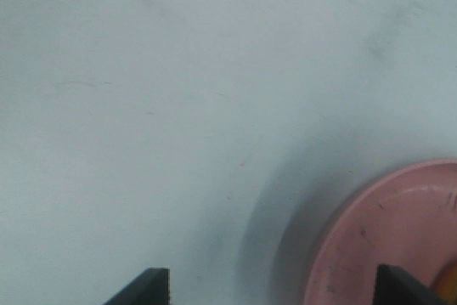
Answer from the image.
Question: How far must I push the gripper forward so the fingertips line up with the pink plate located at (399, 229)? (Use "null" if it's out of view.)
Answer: 0.140m

